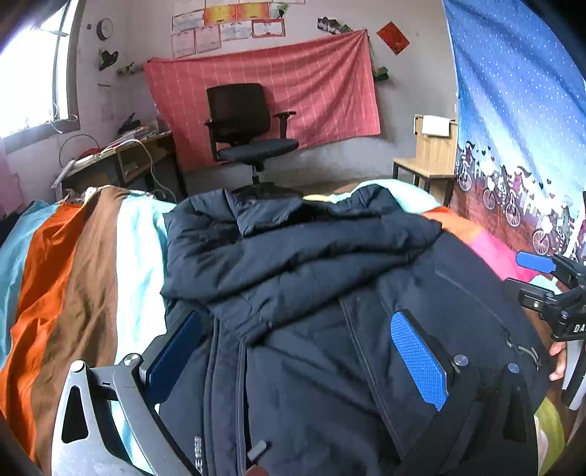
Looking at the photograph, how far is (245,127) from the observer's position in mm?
1425

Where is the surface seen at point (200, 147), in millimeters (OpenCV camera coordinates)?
(-709, -759, 1491)

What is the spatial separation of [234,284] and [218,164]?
1589 millimetres

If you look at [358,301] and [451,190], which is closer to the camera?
[358,301]

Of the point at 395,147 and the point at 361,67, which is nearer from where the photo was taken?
the point at 361,67

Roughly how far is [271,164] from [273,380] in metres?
1.824

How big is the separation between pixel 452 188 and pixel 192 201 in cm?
122.7

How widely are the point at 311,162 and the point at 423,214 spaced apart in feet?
5.102

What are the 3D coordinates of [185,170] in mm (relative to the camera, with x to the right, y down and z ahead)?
(-838, -595, 1533)

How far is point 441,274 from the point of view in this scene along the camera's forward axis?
11.02 inches

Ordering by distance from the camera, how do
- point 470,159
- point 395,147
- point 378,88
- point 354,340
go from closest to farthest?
point 354,340 < point 470,159 < point 378,88 < point 395,147

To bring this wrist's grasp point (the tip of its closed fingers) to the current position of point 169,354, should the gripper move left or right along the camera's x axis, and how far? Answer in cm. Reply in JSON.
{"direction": "left", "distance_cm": 4.9}

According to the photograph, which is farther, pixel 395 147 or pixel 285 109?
pixel 395 147

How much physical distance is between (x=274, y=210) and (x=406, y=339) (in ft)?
1.027

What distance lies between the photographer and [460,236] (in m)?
0.386

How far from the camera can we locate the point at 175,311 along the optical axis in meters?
0.278

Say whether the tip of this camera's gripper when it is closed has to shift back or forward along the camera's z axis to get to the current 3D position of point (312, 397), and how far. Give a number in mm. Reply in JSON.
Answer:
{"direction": "forward", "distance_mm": 44}

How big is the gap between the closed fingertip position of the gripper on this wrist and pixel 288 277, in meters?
0.146

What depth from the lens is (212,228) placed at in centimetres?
38.3

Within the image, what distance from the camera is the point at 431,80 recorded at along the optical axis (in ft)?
5.172

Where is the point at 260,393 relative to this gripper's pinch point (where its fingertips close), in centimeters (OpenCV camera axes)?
(-3.1, 9.9, 4.5)

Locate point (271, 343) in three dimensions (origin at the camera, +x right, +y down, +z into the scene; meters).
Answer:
(-0.025, 0.106, 0.233)

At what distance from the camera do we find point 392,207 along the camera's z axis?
1.477 feet

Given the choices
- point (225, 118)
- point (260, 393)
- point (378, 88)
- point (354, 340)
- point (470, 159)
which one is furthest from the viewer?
point (378, 88)

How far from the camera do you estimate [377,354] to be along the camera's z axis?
0.684 ft

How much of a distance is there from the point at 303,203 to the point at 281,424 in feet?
1.009

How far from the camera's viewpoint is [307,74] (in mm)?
1427
